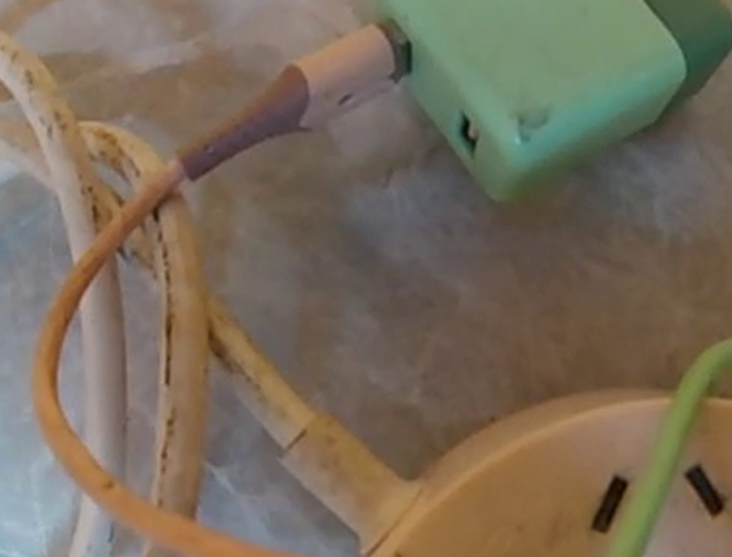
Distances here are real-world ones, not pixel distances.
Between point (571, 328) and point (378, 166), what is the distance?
0.146 feet

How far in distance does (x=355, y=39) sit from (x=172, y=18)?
0.186 feet

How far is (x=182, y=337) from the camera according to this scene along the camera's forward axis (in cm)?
12.0

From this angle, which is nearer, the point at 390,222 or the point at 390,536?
the point at 390,536

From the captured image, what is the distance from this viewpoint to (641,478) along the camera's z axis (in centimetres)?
9.6

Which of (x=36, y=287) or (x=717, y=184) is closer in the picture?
(x=717, y=184)

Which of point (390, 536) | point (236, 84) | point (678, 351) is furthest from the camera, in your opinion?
point (236, 84)

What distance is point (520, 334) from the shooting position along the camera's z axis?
5.48 inches

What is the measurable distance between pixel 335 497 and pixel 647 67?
7.9cm

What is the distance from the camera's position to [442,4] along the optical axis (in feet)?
0.391

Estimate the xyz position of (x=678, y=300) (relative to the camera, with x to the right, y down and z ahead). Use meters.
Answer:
(0.053, 0.003, 0.134)

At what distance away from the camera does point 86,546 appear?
146mm

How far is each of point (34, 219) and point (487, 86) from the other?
101mm

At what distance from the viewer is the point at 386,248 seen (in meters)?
0.146

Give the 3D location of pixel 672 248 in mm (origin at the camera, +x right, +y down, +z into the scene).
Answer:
(53, -6, 135)

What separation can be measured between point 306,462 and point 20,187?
0.306 feet

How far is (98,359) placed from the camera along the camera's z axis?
0.124 m

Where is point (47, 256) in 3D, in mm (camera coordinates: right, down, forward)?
(-67, -6, 162)

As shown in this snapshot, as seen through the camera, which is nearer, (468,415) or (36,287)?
(468,415)

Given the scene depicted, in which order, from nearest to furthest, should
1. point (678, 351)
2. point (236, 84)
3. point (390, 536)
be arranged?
point (390, 536) < point (678, 351) < point (236, 84)

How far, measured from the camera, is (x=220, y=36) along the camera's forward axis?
0.158 m

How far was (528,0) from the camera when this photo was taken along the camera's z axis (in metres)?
0.117

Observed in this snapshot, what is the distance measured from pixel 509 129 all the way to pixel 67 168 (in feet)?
0.227
